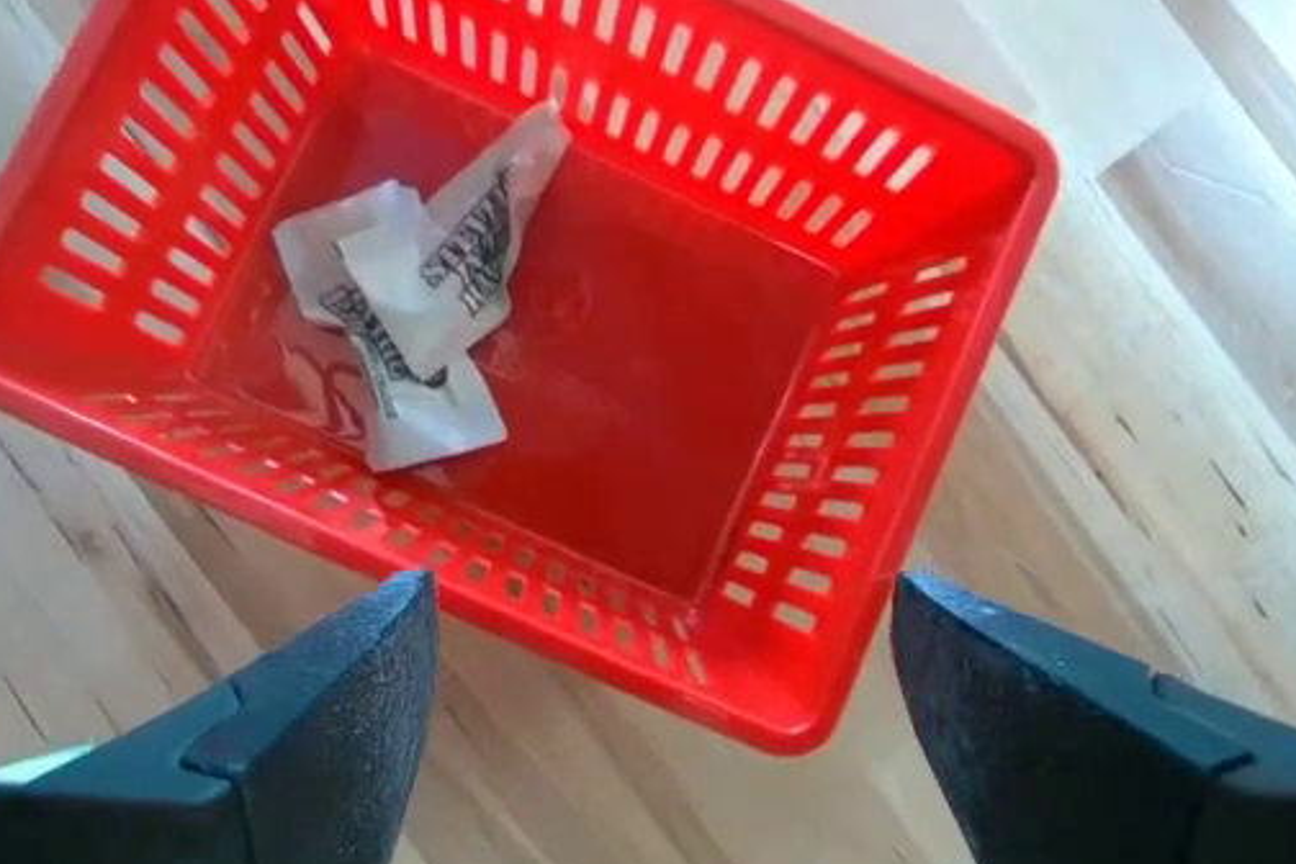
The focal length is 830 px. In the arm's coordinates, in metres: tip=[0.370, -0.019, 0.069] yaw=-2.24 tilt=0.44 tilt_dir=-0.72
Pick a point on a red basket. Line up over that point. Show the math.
Red basket: pixel (780, 240)
Spot straight below the gripper: (635, 574)
Offset right in the picture ≈ 0.033 m
Offset up in the picture ≈ 0.076 m
Picture right, in the arm's axes = (cos(yaw), sin(yaw)) = (cos(-2.24), sin(-2.24)) = (-0.620, -0.784)
Picture up, in the arm's axes = (-sin(yaw), cos(yaw)) = (0.784, -0.620)
Move = offset right × picture right + offset up × picture up = 0.033 × (-0.620, -0.784) + 0.076 × (0.784, -0.620) = (0.039, -0.073) m
New position = tip + move = (0.370, -0.019) + (0.039, -0.073) = (0.409, -0.092) m
Length of the move = √(0.039² + (-0.073)²) = 0.083 m
Lined up to begin with (within 0.02 m)? 0.083 ≥ 0.02, so no
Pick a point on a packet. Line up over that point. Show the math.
Packet: pixel (433, 261)
Spot straight below the gripper: (635, 574)
Offset right in the picture ≈ -0.044 m
Offset up in the picture ≈ 0.066 m
Picture right, in the arm's axes = (cos(yaw), sin(yaw)) = (cos(-2.24), sin(-2.24)) = (-0.620, -0.784)
Picture up, in the arm's axes = (-sin(yaw), cos(yaw)) = (0.784, -0.620)
Move = offset right × picture right + offset up × picture up = -0.044 × (-0.620, -0.784) + 0.066 × (0.784, -0.620) = (0.079, -0.006) m
New position = tip + move = (0.370, -0.019) + (0.079, -0.006) = (0.449, -0.025) m
Length of the move = √(0.079² + (-0.006)²) = 0.079 m
Lined up to begin with (within 0.02 m)? 0.079 ≥ 0.02, so no
